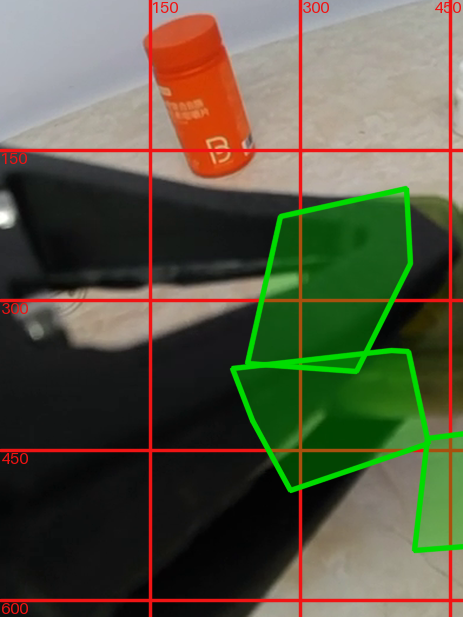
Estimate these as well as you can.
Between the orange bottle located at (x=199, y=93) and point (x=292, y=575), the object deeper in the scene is the orange bottle located at (x=199, y=93).
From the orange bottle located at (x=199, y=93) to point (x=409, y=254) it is 341 millimetres.
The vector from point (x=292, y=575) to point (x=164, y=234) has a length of 197 millimetres.
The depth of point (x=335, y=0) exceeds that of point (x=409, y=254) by 518 millimetres.
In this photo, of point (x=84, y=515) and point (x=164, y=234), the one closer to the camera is point (x=84, y=515).
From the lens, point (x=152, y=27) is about 588 millimetres away.
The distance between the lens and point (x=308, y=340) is 59 millimetres.
